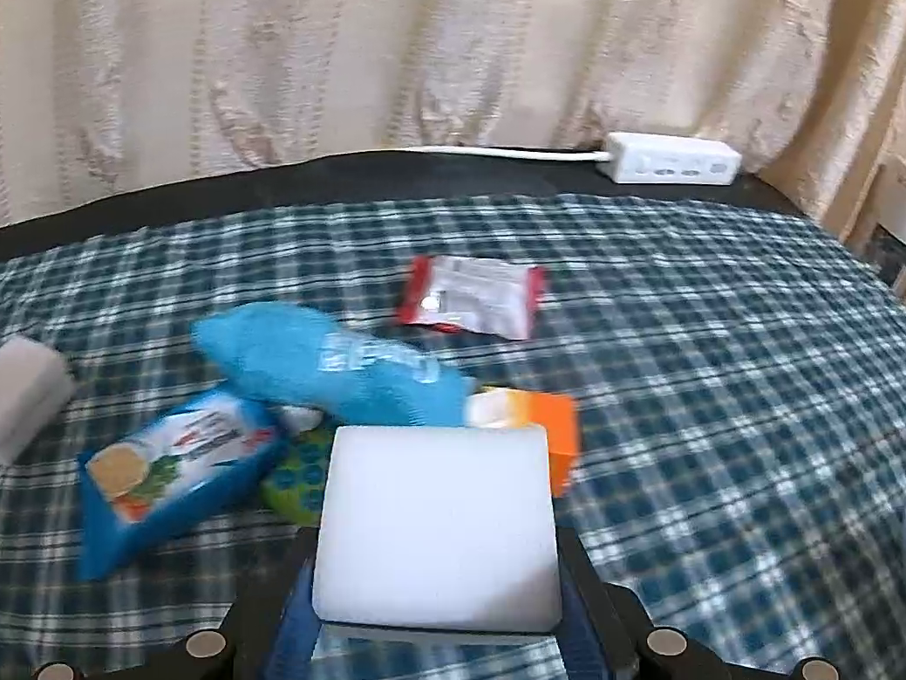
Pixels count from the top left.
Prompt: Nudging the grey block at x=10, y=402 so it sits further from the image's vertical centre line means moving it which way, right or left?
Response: left

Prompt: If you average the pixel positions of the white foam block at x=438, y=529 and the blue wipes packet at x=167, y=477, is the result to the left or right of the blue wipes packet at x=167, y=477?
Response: right

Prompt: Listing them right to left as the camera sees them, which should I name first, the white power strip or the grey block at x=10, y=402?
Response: the white power strip

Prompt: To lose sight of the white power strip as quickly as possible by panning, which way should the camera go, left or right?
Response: left

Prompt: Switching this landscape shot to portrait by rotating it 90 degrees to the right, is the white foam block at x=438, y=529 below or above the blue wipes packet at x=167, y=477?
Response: below

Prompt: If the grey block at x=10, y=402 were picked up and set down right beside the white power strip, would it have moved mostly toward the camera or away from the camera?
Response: away from the camera

